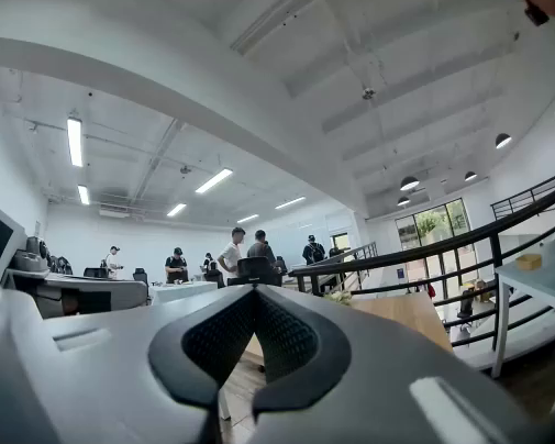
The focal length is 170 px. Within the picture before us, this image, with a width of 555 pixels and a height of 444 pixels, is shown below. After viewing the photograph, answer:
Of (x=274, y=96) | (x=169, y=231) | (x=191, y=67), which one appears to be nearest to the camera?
(x=191, y=67)

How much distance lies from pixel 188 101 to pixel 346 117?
3.58 m

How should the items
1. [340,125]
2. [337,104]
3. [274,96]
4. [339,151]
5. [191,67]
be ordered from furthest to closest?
[339,151] > [340,125] > [337,104] > [274,96] > [191,67]

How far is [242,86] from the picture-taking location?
1.39 m

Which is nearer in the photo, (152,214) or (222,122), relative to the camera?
(222,122)

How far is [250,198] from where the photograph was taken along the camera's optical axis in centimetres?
687.0

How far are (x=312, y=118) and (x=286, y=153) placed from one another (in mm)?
2191

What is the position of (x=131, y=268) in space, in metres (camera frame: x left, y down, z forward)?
(4.982, 1.744, 4.436)

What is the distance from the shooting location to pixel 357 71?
2.13 m

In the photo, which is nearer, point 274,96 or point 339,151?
point 274,96

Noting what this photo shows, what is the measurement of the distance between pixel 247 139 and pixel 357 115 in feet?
10.41

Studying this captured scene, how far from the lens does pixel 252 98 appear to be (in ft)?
4.86

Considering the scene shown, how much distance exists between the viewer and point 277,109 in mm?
1908

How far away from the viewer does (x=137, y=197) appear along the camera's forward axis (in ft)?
14.23

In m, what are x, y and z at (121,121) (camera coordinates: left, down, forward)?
(2.648, -1.689, 1.810)

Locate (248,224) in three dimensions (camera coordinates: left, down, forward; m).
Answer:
(1.342, 0.137, 7.747)

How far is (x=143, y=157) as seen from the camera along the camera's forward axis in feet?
9.73

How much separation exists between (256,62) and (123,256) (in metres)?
6.68

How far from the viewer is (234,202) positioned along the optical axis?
698.5 centimetres

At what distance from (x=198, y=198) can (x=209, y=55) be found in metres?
5.42

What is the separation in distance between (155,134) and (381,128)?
5370mm

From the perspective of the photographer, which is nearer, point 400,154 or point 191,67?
point 191,67

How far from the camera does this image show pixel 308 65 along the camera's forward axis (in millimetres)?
1986
